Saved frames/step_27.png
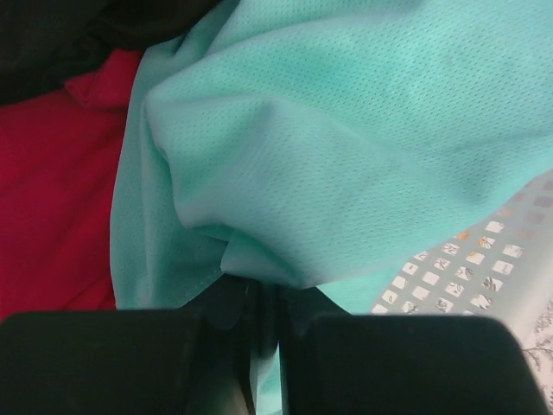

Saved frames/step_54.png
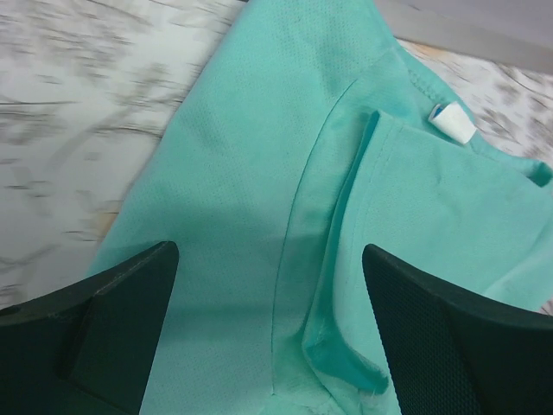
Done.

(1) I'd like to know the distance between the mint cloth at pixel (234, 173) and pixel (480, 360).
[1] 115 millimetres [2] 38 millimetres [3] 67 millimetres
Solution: 1
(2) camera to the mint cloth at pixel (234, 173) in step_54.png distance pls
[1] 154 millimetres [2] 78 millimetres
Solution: 1
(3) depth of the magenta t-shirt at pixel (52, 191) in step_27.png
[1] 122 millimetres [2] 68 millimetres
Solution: 1
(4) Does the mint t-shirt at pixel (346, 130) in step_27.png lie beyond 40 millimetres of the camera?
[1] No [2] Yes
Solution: 2
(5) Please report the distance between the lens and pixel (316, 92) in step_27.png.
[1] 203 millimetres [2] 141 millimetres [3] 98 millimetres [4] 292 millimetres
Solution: 3
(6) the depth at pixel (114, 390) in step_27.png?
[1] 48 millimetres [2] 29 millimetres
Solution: 2
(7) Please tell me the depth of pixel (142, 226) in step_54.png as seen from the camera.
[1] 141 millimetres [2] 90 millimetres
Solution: 1
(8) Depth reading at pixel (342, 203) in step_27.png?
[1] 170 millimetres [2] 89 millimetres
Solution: 2
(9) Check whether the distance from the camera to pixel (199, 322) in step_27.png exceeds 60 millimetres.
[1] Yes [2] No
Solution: 2
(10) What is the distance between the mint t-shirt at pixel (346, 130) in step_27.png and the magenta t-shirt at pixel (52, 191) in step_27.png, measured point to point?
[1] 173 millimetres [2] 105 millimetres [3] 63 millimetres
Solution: 2
